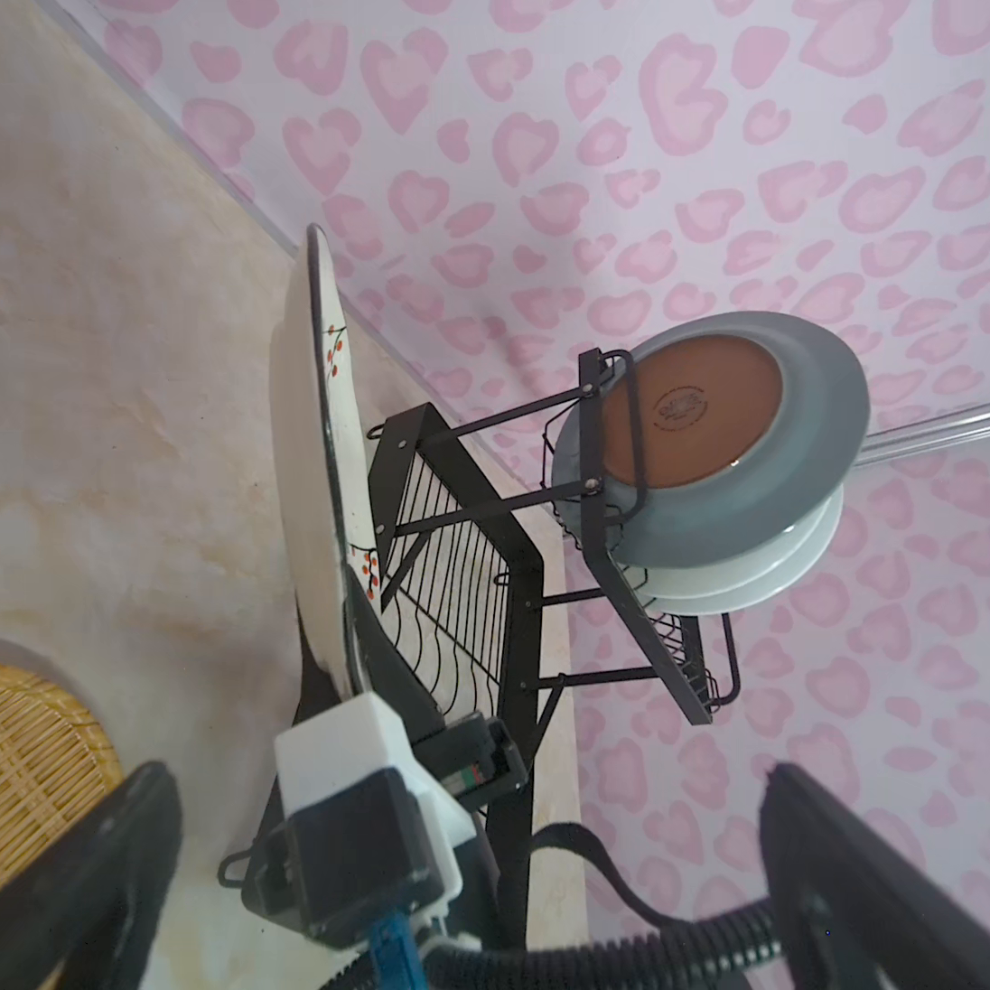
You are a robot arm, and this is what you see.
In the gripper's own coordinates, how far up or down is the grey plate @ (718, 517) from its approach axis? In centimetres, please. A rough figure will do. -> For the arm to point straight at the grey plate @ (718, 517), its up/down shift in the gripper's own frame is 11 centimetres down.
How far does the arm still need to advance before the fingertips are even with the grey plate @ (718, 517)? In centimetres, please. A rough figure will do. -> About 25 centimetres, forward only.
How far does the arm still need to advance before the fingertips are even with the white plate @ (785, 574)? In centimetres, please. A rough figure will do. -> About 26 centimetres, forward only.
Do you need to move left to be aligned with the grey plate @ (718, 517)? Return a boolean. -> false
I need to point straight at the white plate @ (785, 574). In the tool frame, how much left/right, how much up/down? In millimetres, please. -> You'd move 220 millimetres to the right and 164 millimetres down.
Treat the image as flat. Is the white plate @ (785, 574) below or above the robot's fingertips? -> The white plate @ (785, 574) appears above the robot's fingertips in the image.
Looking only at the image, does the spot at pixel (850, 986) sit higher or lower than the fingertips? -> In the image, the spot at pixel (850, 986) appears lower than the fingertips.
